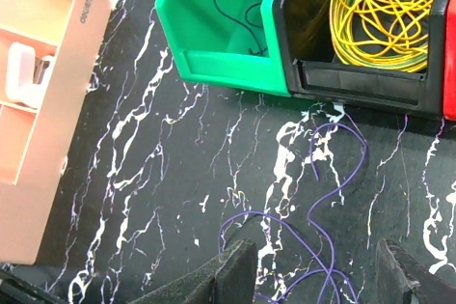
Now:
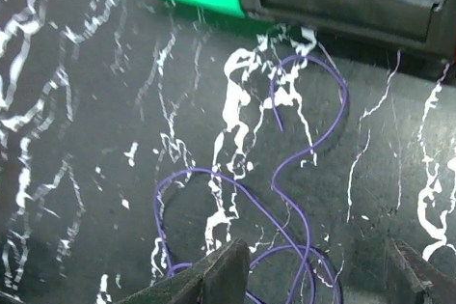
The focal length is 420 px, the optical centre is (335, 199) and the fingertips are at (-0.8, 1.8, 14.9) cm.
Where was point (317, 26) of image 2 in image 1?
[343, 100]
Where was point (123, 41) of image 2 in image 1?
[205, 121]
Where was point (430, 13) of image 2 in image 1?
[418, 84]
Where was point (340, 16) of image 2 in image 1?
[357, 91]
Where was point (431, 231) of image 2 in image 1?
[434, 252]
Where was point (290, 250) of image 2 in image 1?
[322, 273]
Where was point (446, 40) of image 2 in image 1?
[432, 101]
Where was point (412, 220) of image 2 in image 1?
[419, 245]
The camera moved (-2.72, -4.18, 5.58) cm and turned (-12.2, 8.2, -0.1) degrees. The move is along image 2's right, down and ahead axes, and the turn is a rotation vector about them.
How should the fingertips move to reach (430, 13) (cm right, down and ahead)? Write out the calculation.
In image 1: (418, 84)
Lens distortion: small
Without the rotation = (418, 84) rotated by (12.2, -8.2, 0.1) degrees = (361, -16)
Parallax in x = 361 - 430 = -69 px
Pixels from centre = 361 - 335 = 26 px
Depth = (focal length * move right - pixels from centre * move ahead) / parallax = (420 * (-2.72) - 26 * 5.58) / (-69) = (-1142.4 - 145.08) / (-69) = -1287.48 / (-69) = 18.7 cm
Right of the camera = (x - centre x) * depth / focal length = (430 - 335) * 18.7 / 420 = 4.2 cm
Down from the camera = (y - centre y) * depth / focal length = (13 - 199) * 18.7 / 420 = -8.3 cm
Offset = (right, down, depth) - fingertips = (4.2, -8.3, 18.7) - (-0.8, 1.8, 14.9) = (5.0, -10.1, 3.8) cm
Is that point where the fingertips would close? no
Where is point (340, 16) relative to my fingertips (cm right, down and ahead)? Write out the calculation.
In image 1: (357, 91)
Lens distortion: small
Without the rotation = (357, 91) rotated by (12.2, -8.2, 0.1) degrees = (296, -12)
Parallax in x = 296 - 340 = -44 px
Pixels from centre = 296 - 335 = -39 px
Depth = (focal length * move right - pixels from centre * move ahead) / parallax = (420 * (-2.72) - (-39) * 5.58) / (-44) = (-1142.4 - (-217.62)) / (-44) = -924.78 / (-44) = 21.0 cm
Right of the camera = (x - centre x) * depth / focal length = (340 - 335) * 21.0 / 420 = 0.2 cm
Down from the camera = (y - centre y) * depth / focal length = (16 - 199) * 21.0 / 420 = -9.2 cm
Offset = (right, down, depth) - fingertips = (0.2, -9.2, 21.0) - (-0.8, 1.8, 14.9) = (1.0, -11.0, 6.1) cm
Is that point where the fingertips would close? no
